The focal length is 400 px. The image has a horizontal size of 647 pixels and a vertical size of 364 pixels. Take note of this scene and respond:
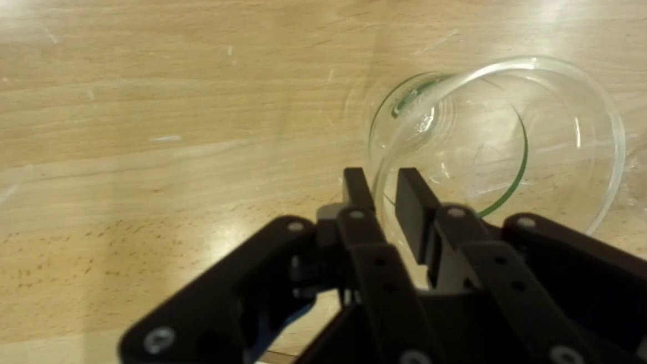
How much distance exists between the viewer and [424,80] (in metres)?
0.233

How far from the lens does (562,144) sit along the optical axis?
259 mm

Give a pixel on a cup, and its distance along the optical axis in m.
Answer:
(503, 146), 0.256 m

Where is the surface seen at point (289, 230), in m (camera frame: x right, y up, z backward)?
(-0.010, -0.015, -0.121)

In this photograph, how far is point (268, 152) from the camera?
0.243 meters

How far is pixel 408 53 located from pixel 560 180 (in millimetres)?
139

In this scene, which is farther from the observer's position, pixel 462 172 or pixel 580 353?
pixel 462 172

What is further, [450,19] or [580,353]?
[450,19]

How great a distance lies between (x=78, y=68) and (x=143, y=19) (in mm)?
44

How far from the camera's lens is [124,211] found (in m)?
0.251

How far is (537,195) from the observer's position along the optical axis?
0.274 m

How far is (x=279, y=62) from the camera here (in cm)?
22.1

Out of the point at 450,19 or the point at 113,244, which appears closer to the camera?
the point at 450,19

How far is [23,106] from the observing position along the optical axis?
8.62 inches

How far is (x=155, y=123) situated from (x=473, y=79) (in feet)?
0.605

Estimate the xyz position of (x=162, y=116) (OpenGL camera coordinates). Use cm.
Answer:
(-9.1, 3.7, -22.8)

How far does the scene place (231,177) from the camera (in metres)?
0.248

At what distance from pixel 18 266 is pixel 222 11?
20.8 centimetres
